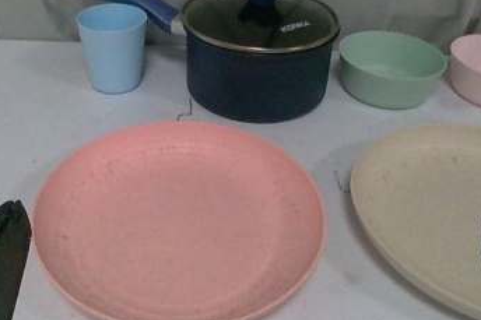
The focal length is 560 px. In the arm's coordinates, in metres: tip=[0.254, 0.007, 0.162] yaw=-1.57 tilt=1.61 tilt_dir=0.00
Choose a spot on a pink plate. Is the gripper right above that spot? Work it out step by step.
Pink plate: pixel (182, 225)
Going straight down, the gripper lands: below the image
Error right in the image ≈ -0.007 m
Error up in the image ≈ 0.270 m
Image right, in the arm's axes = (cos(yaw), sin(yaw)) = (cos(-1.57), sin(-1.57)) = (0.001, -1.000)
Image up, in the arm's axes = (-sin(yaw), cos(yaw)) = (1.000, 0.001)
Move = error right × image right + error up × image up = -0.007 × (0.001, -1.000) + 0.270 × (1.000, 0.001) = (0.270, 0.007) m
Goal = tip + move = (0.254, 0.007) + (0.270, 0.007) = (0.524, 0.014) m
Distance to move = √(0.270² + 0.007²) = 0.270 m
Lined up (within 0.02 m)? 0.270 ≥ 0.02, so no
